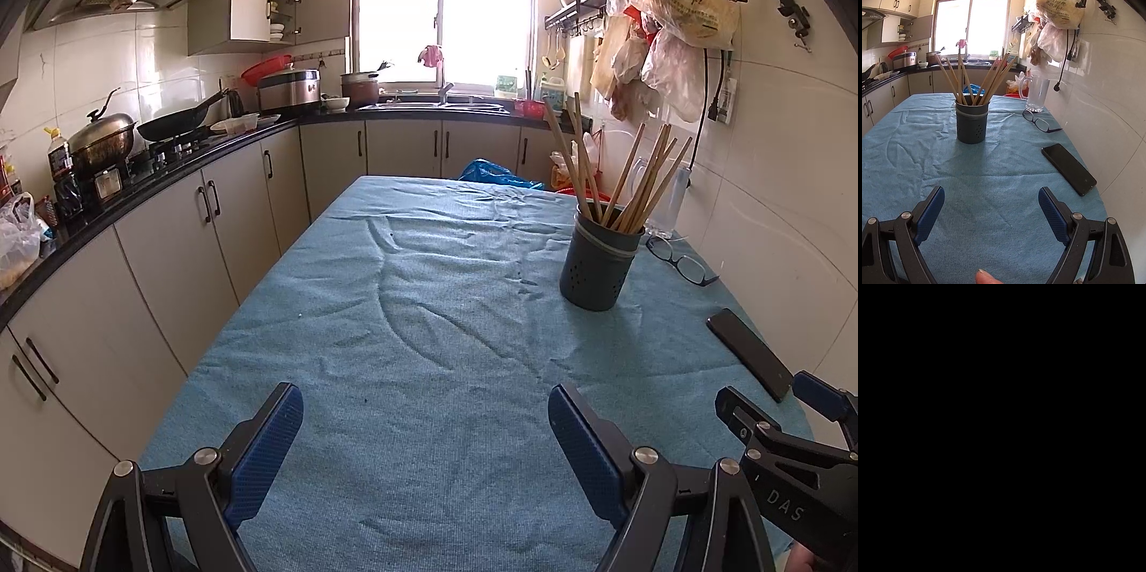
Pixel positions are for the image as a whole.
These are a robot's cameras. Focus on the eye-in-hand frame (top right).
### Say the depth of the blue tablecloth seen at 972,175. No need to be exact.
Looks like 25 cm.

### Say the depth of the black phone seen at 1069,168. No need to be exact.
Looks like 29 cm.

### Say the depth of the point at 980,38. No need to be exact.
Looks like 155 cm.

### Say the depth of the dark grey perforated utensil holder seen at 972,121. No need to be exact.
Looks like 28 cm.

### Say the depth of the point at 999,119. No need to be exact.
Looks like 45 cm.

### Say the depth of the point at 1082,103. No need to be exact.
Looks like 52 cm.

